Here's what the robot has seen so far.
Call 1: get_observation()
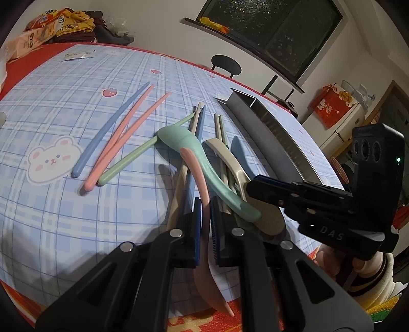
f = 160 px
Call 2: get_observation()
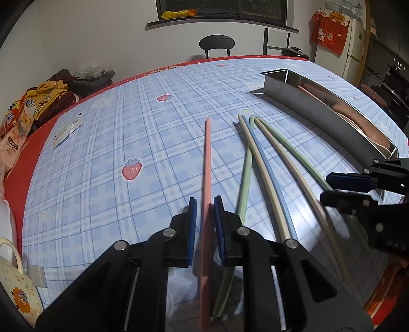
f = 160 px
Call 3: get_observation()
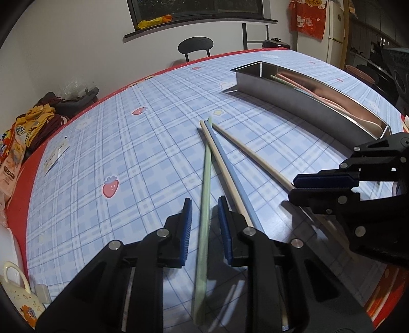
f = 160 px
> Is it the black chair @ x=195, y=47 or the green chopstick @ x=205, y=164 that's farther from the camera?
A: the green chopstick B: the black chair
B
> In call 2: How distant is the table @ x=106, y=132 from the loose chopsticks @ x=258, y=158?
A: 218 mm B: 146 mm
A
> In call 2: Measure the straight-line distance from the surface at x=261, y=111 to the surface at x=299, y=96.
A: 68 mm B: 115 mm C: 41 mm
A
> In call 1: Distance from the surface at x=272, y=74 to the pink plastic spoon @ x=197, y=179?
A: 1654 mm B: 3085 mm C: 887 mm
A
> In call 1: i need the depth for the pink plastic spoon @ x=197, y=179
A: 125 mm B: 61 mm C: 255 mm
A
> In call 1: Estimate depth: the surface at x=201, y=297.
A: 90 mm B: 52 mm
A
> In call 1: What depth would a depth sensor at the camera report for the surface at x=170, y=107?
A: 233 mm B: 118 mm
A
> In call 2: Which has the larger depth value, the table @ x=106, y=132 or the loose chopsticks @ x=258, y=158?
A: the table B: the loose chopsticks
A
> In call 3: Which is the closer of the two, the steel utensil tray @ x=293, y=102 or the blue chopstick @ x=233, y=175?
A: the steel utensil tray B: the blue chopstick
B
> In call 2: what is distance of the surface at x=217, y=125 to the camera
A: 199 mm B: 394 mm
A
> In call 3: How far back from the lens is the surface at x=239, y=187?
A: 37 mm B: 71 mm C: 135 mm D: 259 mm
C
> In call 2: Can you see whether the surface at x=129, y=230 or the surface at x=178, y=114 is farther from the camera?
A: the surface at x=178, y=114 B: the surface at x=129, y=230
A
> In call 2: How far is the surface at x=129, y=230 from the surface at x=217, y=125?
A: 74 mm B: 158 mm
B
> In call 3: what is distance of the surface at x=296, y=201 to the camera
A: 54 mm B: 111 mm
B
